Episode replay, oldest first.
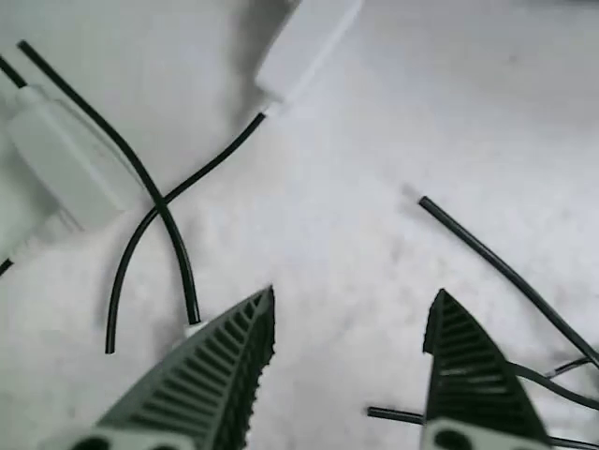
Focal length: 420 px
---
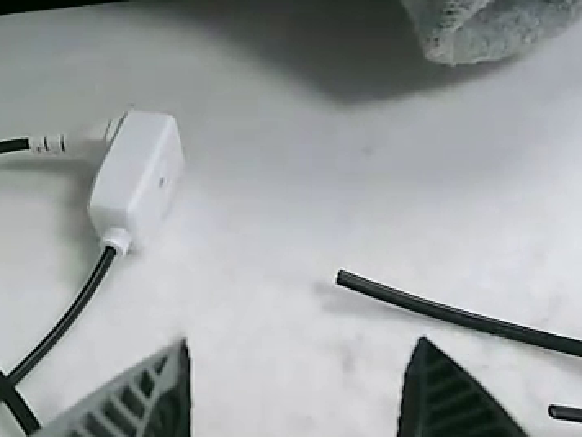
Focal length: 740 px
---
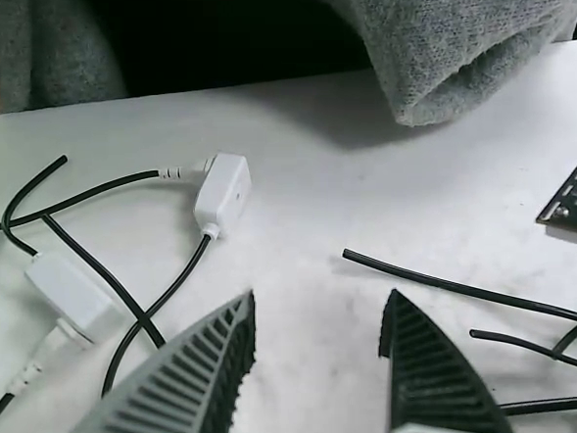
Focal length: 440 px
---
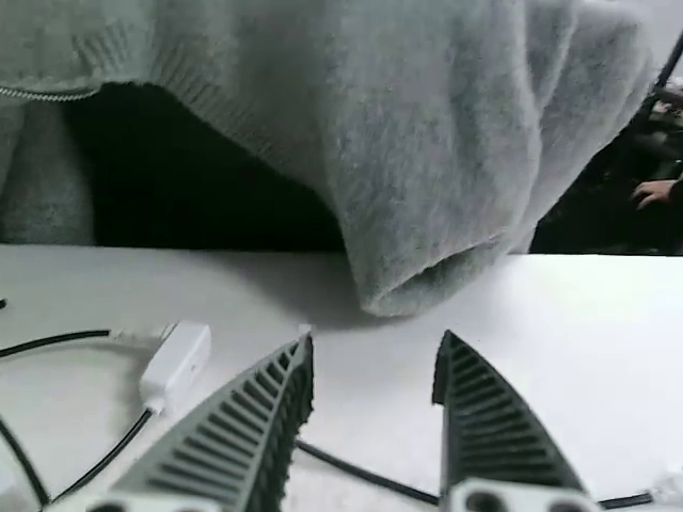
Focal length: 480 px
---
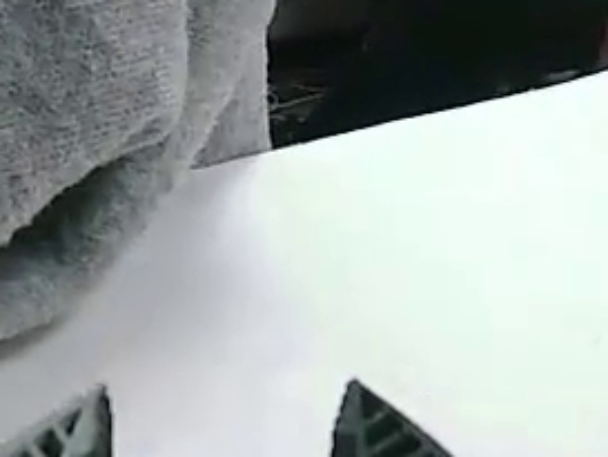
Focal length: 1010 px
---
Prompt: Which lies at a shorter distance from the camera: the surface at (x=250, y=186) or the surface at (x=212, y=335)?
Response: the surface at (x=212, y=335)

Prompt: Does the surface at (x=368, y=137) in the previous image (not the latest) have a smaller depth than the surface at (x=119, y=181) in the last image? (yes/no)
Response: yes

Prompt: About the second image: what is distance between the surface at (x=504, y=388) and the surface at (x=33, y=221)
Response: 6.8 inches

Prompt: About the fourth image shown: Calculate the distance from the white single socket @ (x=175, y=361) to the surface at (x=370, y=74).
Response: 7.7 inches

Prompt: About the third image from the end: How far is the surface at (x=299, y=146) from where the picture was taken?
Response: 11.9 inches

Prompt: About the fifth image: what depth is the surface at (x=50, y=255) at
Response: 13.1 inches

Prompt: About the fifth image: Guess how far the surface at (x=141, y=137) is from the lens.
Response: 12.5 inches

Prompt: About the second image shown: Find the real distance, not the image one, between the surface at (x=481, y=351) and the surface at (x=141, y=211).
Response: 4.7 inches

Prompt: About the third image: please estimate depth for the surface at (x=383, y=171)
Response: 11.3 inches

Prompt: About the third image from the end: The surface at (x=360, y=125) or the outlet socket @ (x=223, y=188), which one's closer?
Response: the outlet socket @ (x=223, y=188)

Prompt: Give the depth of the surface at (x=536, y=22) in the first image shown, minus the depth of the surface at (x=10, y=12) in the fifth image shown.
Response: -4.0 inches

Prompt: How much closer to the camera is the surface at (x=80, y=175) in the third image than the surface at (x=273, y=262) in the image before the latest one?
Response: 2.8 inches

